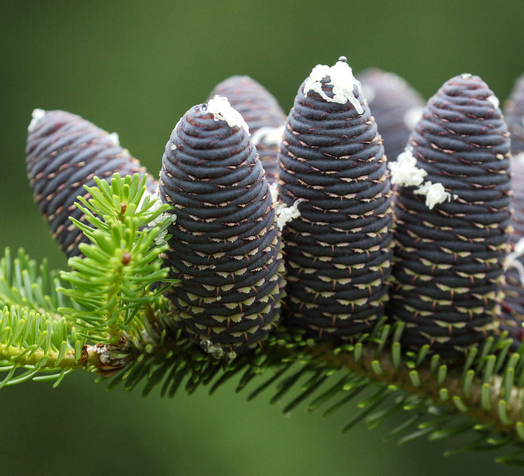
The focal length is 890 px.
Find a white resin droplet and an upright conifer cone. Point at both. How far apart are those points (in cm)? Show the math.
White resin droplet: at (338, 83), depth ≈ 18.7 cm
Upright conifer cone: at (335, 208), depth ≈ 19.2 cm
Offset in the image plane ≈ 2.6 cm
Depth offset = 19.2 − 18.7 = 0.5 cm
Distance = √(offset in the image plane² + depth offset²) = √(2.6² + 0.5²) = 2.6 cm
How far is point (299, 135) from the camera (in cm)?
19.1
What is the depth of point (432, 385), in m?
0.215
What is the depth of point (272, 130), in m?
0.220
